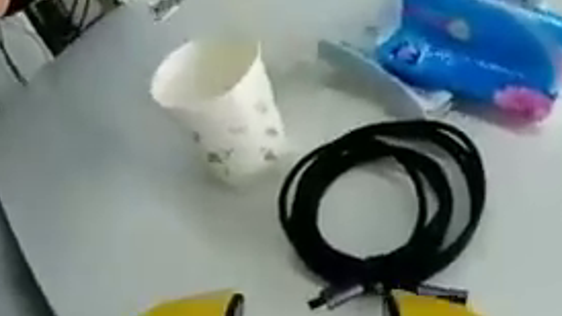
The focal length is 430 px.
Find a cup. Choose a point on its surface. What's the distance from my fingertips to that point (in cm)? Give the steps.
Where the fingertips would meet: pixel (342, 283), depth ~ 12.8 cm
Cup: pixel (218, 99), depth ~ 21.4 cm
Forward = object depth - fingertip depth = 21.4 - 12.8 = 8.6 cm
Right of the fingertips ~ -5.6 cm
Down from the fingertips ~ -5.9 cm
Straight-line distance = sqrt(forward**2 + right**2 + down**2) = sqrt(8.6**2 + (-5.6)**2 + (-5.9)**2) = 11.8 cm
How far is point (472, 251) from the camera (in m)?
0.196
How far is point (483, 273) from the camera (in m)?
0.185
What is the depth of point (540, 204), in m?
0.201
